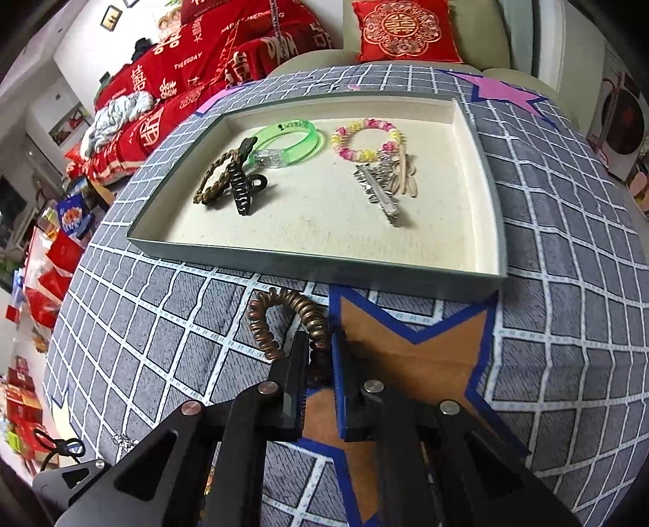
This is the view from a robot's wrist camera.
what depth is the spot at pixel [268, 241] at Approximately 17.7 cm.
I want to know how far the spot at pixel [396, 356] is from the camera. Maybe 12.3 cm.
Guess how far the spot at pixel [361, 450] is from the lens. Somewhere near 10.4 cm.
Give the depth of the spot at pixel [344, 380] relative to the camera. The camera is 7.7 cm from the spot at pixel [344, 380].
